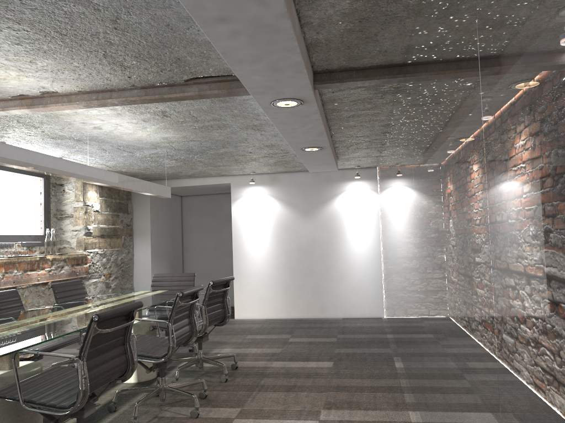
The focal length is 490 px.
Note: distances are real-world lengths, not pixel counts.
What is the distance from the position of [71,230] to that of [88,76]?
12.7ft

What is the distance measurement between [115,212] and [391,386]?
4.80 m

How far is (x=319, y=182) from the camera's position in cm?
717

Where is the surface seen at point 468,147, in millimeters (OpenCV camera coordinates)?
(500, -173, 1314)

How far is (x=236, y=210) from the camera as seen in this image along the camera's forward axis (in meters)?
7.33

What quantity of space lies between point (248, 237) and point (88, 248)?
7.32 feet

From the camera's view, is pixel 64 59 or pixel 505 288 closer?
pixel 505 288

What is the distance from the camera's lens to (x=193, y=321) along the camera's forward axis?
143 inches

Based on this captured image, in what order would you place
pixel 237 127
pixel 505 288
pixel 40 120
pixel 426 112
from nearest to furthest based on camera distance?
pixel 505 288, pixel 426 112, pixel 40 120, pixel 237 127

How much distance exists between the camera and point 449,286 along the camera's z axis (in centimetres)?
170

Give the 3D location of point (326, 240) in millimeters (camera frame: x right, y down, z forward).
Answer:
(637, 421, 7104)

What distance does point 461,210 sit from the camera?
144 centimetres

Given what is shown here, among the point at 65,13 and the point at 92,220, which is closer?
the point at 65,13

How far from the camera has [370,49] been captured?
261 cm

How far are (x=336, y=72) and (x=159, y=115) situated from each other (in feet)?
5.12

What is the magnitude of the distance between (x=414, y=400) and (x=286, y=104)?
2.04 meters

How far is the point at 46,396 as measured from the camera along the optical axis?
2.34 meters

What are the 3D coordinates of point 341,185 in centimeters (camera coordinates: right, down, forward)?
(85, -37, 712)

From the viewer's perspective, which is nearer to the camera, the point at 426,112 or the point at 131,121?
the point at 426,112

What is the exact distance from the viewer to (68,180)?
6.29 m

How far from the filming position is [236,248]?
288 inches

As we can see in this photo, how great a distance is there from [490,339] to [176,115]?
10.4ft

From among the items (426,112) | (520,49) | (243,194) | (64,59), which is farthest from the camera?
(243,194)
